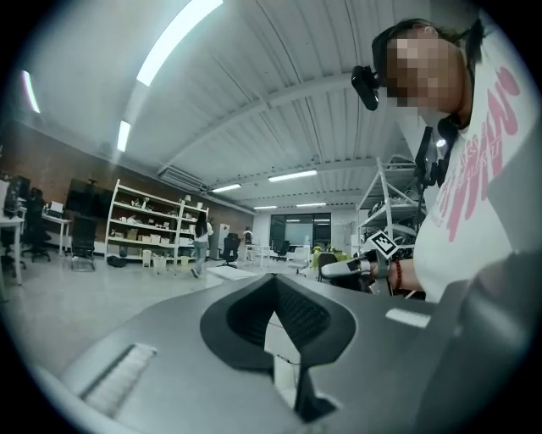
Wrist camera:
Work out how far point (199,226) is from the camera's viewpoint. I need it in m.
Roughly 2.667 meters.
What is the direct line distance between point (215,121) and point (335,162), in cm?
Close to 257.9 centimeters.
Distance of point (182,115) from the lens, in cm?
It's roughly 152.8 centimeters from the lens.
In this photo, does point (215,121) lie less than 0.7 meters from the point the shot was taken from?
No
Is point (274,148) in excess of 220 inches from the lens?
No
